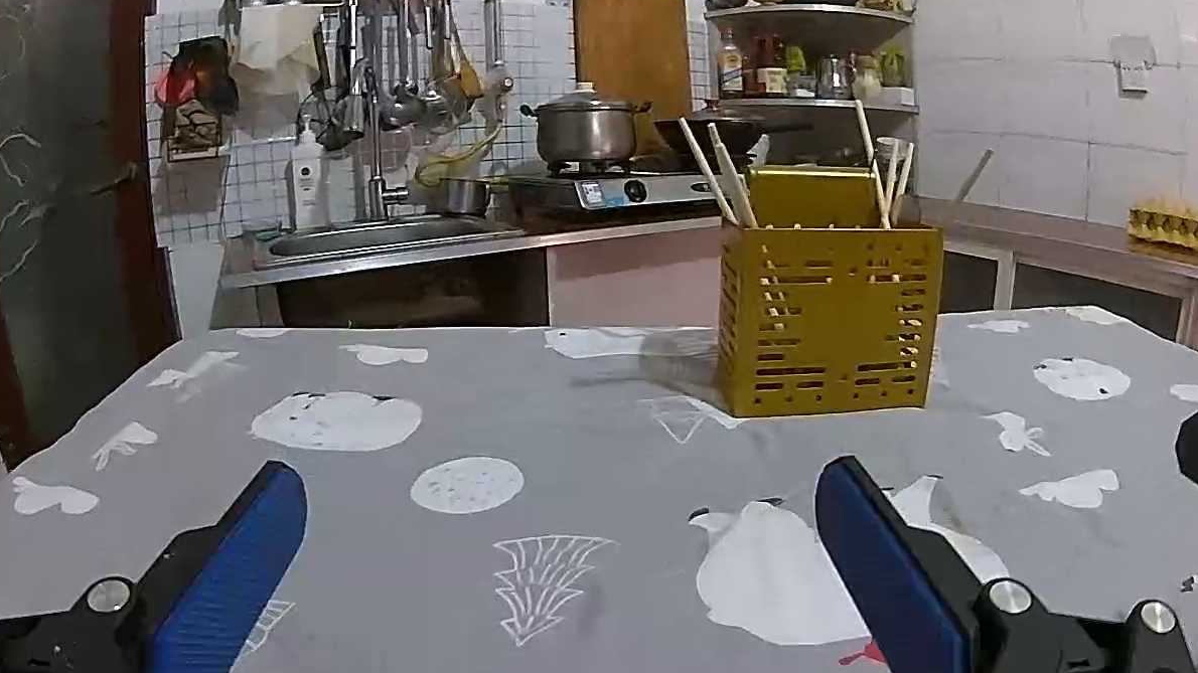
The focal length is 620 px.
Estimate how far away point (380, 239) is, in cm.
128.8
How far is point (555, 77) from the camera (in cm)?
177.4
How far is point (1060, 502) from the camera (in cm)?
24.7
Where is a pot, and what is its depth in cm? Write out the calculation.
Location: (582, 126)
Endpoints: (584, 88), (586, 162)
Apparent span = √((586 − 584)² + (162 − 88)²) = 74 px
Physical span ≈ 17.6 cm
Depth = focal length × physical span ÷ apparent span = 620 × 17.6 ÷ 74 = 147.5 cm
